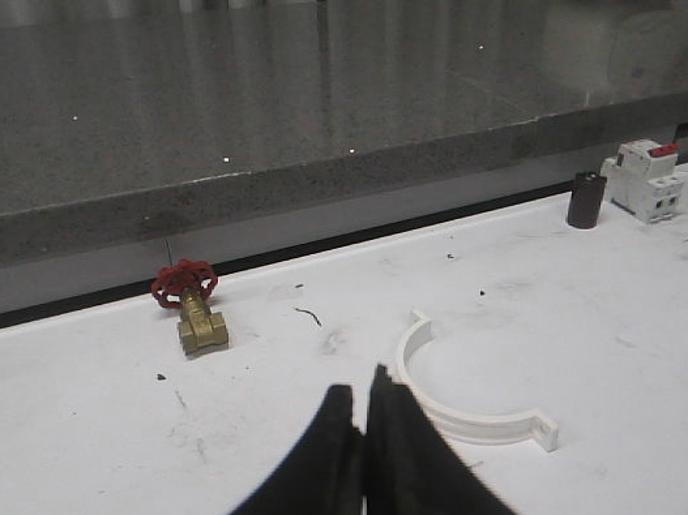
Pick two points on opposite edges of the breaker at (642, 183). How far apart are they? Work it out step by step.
Actual span ≈ 8.3 cm
Endpoints: (636, 142), (648, 222)
Apparent span = sqrt((648 - 636)^2 + (222 - 142)^2) = 81 px
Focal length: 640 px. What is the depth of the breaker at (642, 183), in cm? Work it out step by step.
Depth = focal length * actual span / apparent span = 640 * 8.3 / 81 = 65.6 cm
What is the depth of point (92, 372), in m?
0.47
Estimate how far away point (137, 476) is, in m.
0.40
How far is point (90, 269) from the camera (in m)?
0.53
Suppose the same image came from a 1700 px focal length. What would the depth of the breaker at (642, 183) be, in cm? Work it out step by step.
Depth = focal length * actual span / apparent span = 1700 * 8.3 / 81 = 174.2 cm
